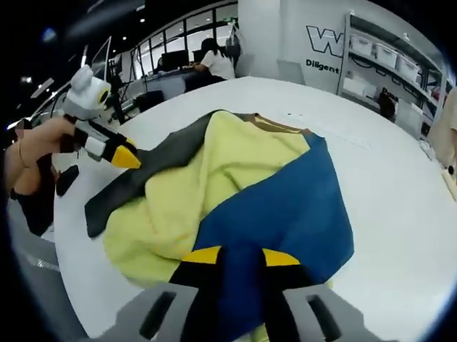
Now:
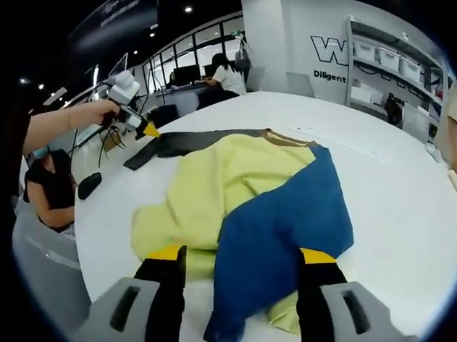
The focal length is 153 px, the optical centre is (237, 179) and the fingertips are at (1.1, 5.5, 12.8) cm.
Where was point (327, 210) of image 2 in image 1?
[322, 207]
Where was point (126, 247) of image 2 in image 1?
[100, 251]
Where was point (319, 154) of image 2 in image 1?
[313, 143]
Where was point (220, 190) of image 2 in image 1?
[201, 184]
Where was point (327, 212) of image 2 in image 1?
[322, 209]
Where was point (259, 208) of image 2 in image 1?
[243, 206]
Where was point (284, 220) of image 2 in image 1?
[272, 219]
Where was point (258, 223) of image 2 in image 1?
[242, 225]
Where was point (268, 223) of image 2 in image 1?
[253, 223]
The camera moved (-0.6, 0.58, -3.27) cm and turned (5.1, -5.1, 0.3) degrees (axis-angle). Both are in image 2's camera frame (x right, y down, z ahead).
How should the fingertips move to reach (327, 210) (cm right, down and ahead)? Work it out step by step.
In image 1: (322, 207)
Lens distortion: too large to triangulate
Depth ≈ 16.1 cm
Right of the camera ≈ 11.0 cm
Down from the camera ≈ 3.8 cm
Offset = (right, down, depth) - fingertips = (11.0, 3.8, 16.1) - (1.1, 5.5, 12.8) = (9.9, -1.7, 3.3) cm
Is that point where the fingertips would close? no
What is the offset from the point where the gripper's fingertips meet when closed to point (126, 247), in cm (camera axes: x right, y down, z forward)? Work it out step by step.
In image 1: (100, 251)
Lens distortion: too large to triangulate
Depth ≈ 15.9 cm
Right of the camera ≈ -15.9 cm
Down from the camera ≈ 9.7 cm
Offset = (right, down, depth) - fingertips = (-15.9, 9.7, 15.9) - (1.1, 5.5, 12.8) = (-17.0, 4.2, 3.1) cm
Is that point where the fingertips would close? no
